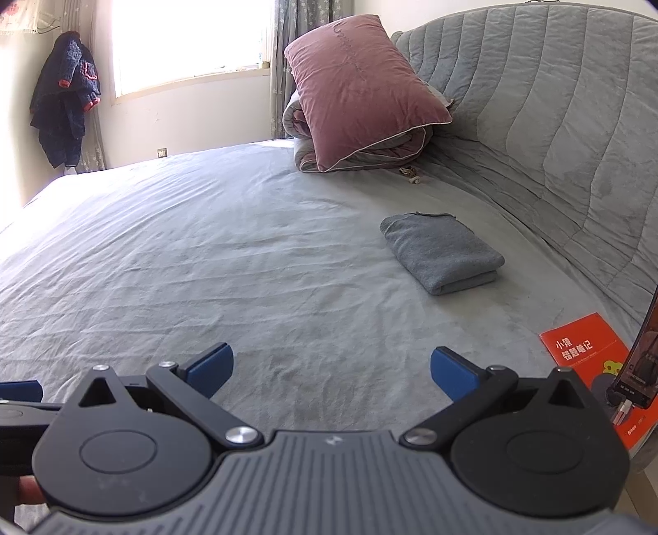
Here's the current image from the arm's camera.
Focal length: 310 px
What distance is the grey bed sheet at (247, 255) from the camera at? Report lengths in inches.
22.0 inches
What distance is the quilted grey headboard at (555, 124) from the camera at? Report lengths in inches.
19.6 inches
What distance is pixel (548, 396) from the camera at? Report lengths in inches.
2.5 inches
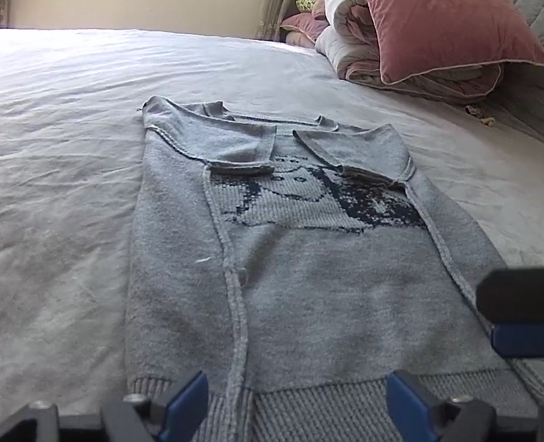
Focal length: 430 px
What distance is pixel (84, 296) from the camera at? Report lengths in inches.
9.2 inches
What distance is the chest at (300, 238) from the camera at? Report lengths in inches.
13.1 inches
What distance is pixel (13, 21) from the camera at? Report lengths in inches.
84.9 inches
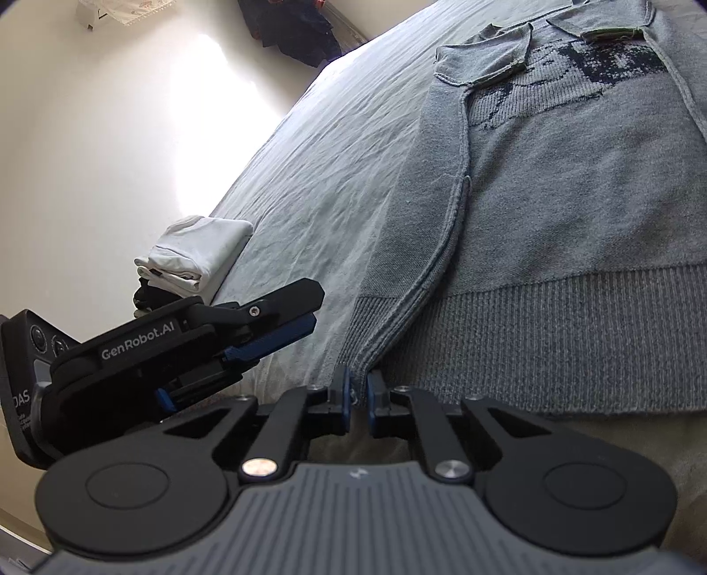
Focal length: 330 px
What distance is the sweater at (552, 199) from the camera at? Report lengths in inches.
5.9 inches
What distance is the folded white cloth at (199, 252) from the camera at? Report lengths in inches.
19.3 inches
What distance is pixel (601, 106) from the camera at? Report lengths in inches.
5.8 inches
